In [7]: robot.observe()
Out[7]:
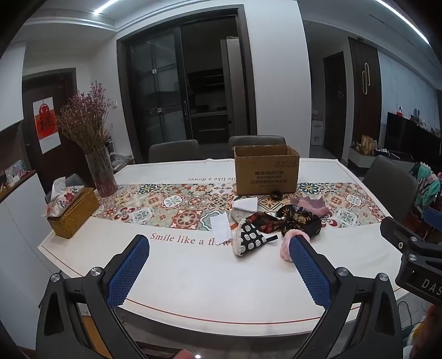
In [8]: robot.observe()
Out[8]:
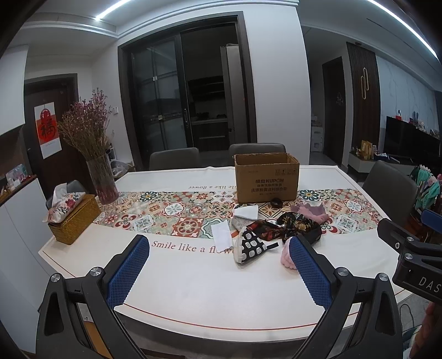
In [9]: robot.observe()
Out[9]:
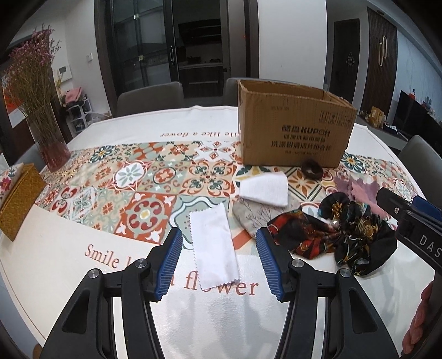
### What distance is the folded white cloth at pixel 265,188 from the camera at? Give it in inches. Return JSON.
{"estimate_in": 9.9}

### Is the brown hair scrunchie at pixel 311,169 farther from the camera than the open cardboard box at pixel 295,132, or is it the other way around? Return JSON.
{"estimate": "brown hair scrunchie"}

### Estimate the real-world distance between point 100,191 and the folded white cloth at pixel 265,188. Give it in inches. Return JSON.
{"estimate_in": 13.5}

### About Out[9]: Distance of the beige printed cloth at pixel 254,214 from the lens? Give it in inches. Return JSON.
{"estimate_in": 9.4}

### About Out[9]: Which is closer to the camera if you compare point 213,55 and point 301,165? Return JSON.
{"estimate": "point 301,165"}

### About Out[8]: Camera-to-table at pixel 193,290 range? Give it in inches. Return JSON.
{"estimate_in": 13.4}

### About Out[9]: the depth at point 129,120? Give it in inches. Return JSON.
{"estimate_in": 24.8}

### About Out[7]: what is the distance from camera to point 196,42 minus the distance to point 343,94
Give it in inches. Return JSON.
{"estimate_in": 20.2}

